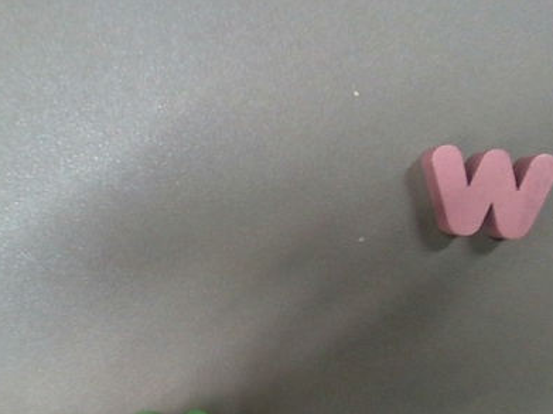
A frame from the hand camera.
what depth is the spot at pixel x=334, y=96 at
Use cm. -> 15.5 centimetres
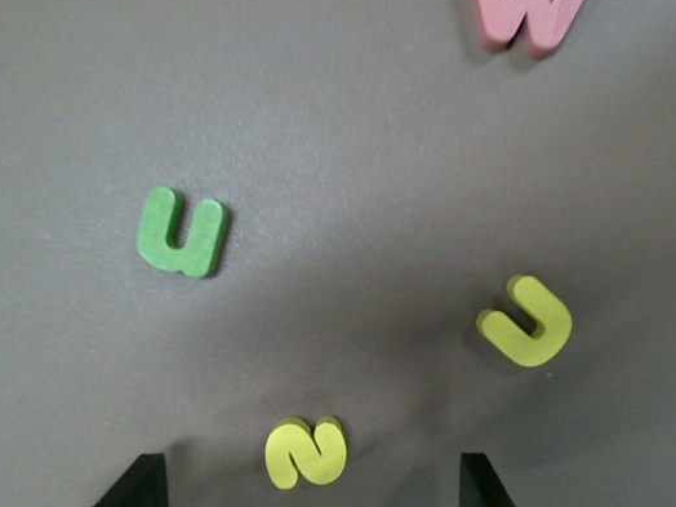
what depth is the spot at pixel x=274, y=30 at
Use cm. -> 15.4 centimetres
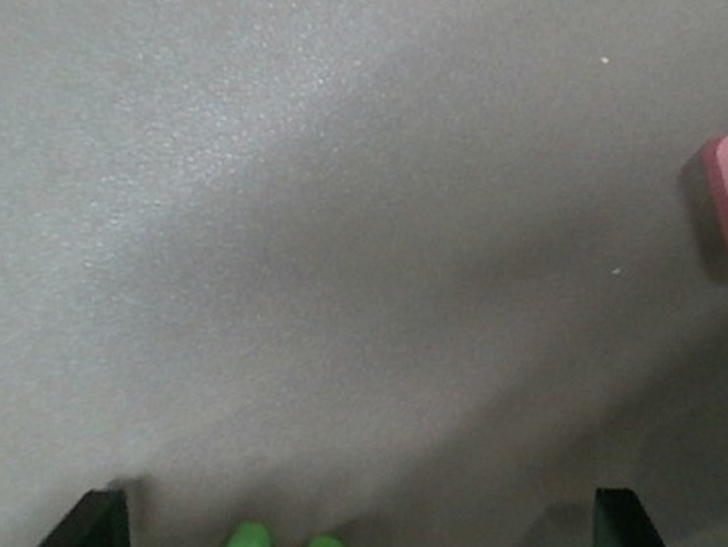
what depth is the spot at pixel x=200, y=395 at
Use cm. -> 15.2 centimetres
